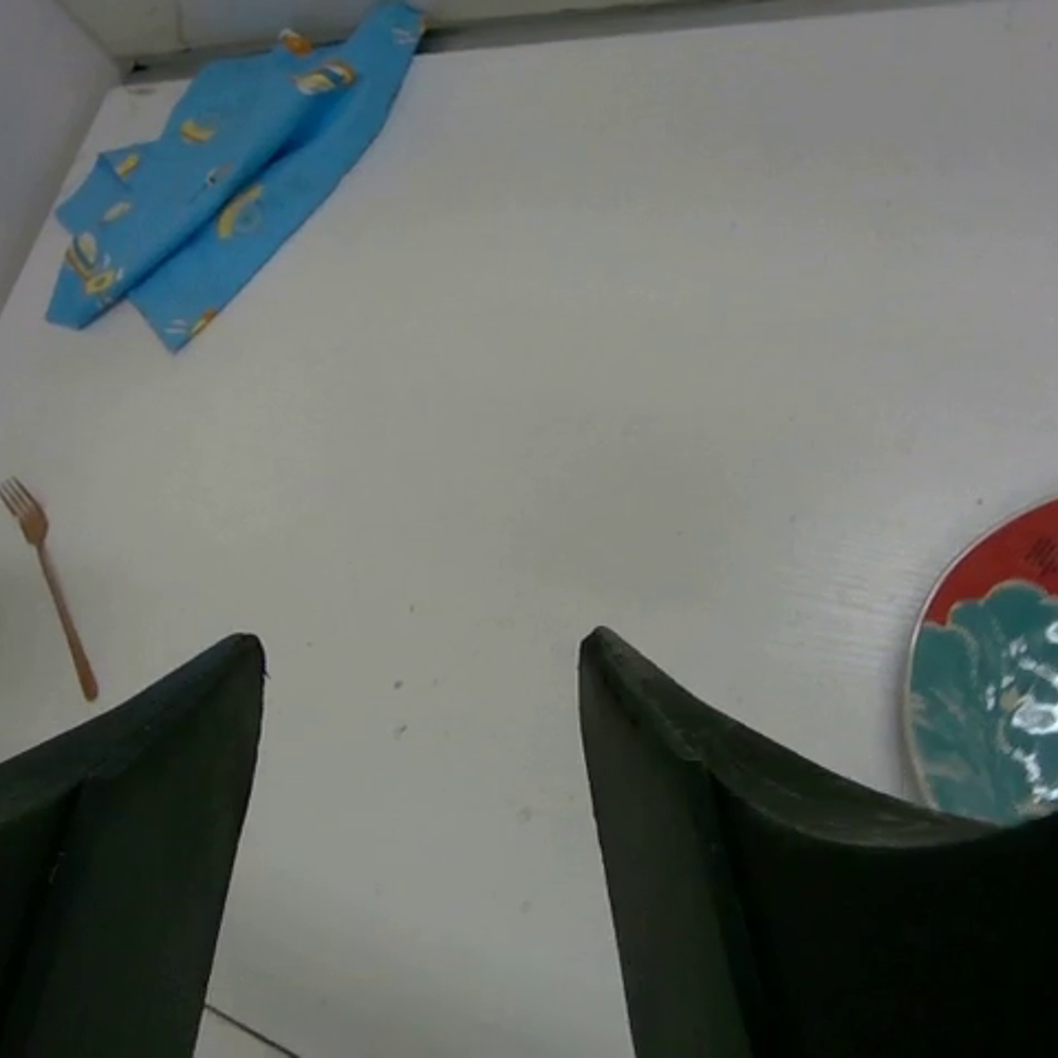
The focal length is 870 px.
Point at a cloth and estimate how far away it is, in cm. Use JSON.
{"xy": [177, 214], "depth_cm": 72.2}
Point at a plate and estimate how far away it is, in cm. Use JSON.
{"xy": [1030, 651], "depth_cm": 38.6}
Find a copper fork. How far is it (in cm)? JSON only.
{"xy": [27, 508], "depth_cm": 70.4}
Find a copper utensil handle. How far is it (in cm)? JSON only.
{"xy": [56, 589], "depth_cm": 65.8}
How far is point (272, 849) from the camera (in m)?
0.52
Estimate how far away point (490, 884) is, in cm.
45.9
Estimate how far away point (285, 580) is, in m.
0.58
